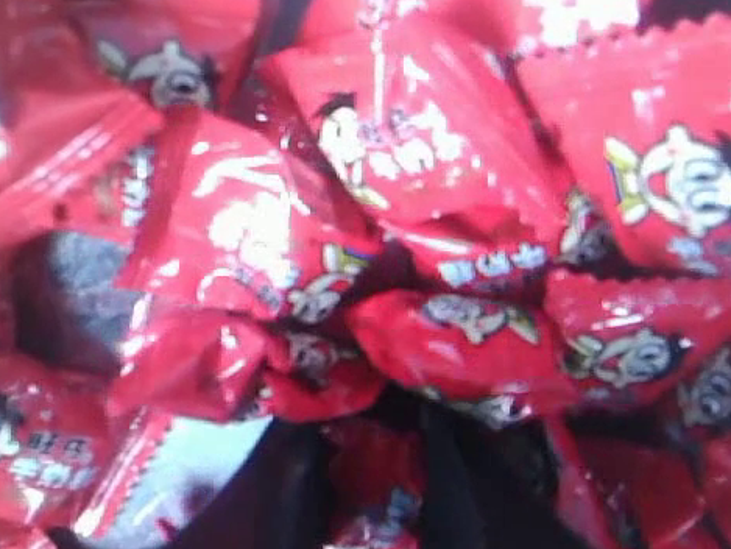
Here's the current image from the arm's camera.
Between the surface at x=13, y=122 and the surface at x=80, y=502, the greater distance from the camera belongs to the surface at x=80, y=502.
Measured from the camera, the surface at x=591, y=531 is 102 millimetres away.
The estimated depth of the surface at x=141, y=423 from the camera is 127 millimetres.
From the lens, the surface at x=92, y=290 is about 123 millimetres away.
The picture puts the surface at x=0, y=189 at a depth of 89 millimetres.
